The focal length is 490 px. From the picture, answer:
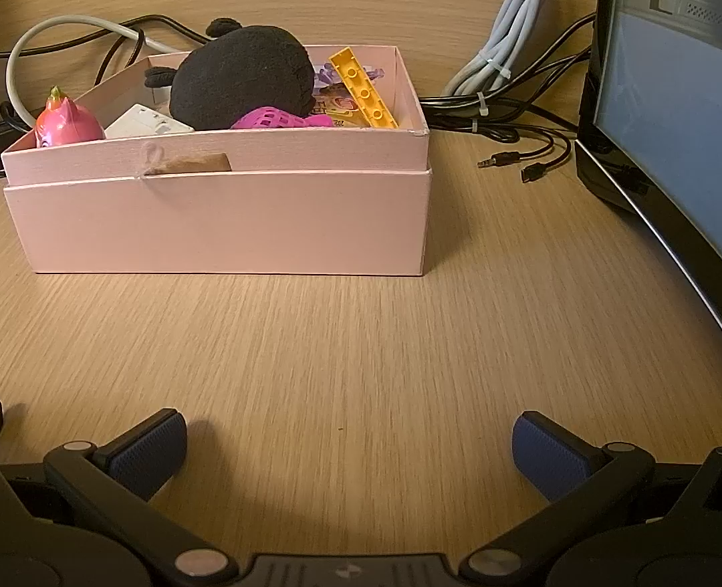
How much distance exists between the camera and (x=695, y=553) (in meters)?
0.05

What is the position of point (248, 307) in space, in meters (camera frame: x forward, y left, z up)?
(0.207, 0.047, -0.006)

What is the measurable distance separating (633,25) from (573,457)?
273 millimetres

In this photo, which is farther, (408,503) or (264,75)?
(264,75)

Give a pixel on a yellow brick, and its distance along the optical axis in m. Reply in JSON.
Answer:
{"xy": [363, 88], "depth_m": 0.295}

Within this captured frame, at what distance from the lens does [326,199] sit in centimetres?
20.1

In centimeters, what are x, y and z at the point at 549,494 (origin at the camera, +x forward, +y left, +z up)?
(10.9, -4.6, -4.9)

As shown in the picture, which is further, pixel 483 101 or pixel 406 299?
pixel 483 101

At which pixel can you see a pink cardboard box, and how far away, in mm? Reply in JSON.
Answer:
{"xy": [222, 228], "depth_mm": 209}

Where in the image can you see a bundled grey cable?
(523,15)

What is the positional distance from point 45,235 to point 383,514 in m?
0.20

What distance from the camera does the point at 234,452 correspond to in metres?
0.15

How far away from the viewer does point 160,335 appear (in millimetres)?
192

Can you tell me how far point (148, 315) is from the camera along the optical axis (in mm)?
202

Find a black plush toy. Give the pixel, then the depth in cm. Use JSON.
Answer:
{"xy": [243, 78], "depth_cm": 24.4}

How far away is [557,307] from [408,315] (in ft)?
0.22

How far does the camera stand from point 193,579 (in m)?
0.05

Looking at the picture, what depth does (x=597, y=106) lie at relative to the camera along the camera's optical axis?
0.30 meters

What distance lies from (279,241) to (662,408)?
0.17 meters

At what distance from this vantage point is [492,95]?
0.36m

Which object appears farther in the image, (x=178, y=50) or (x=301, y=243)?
(x=178, y=50)

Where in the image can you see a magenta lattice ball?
(269, 118)
